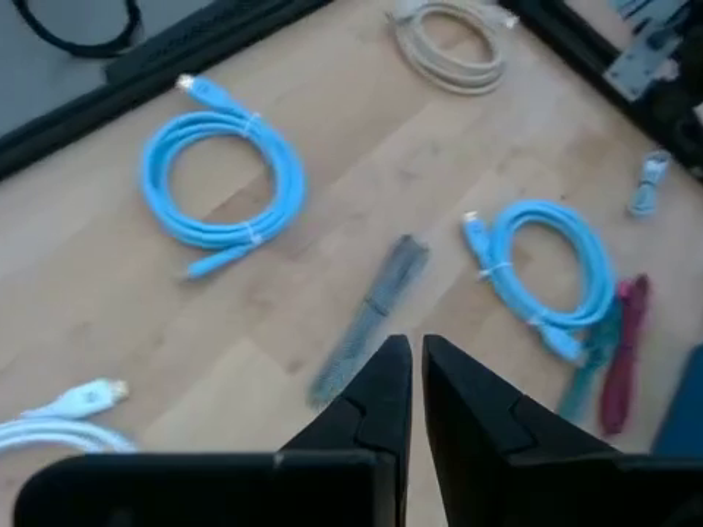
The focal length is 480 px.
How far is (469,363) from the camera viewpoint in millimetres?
88

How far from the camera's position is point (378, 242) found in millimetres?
427

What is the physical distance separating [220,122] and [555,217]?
33.7 centimetres

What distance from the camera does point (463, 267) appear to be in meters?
0.44

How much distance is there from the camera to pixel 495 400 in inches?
2.83

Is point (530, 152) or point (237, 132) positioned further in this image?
point (530, 152)

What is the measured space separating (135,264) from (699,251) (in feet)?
1.98

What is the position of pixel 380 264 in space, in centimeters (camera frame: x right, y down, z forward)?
(2.6, 0.1, 41.9)

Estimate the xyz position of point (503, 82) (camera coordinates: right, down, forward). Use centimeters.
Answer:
(18.3, -21.8, 56.4)

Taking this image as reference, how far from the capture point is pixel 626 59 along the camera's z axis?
610mm

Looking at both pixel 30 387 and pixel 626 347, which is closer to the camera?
pixel 30 387

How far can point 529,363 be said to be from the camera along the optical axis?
1.374ft

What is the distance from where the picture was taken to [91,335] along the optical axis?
13.20 inches

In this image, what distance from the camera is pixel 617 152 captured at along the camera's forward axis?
0.57 m

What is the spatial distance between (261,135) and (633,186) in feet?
1.44

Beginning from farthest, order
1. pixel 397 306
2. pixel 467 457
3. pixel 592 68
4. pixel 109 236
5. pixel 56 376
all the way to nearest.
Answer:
pixel 592 68
pixel 397 306
pixel 109 236
pixel 56 376
pixel 467 457

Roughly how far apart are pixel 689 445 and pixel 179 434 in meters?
0.41

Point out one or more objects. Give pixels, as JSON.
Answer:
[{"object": "grey bundled cable", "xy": [374, 311]}]
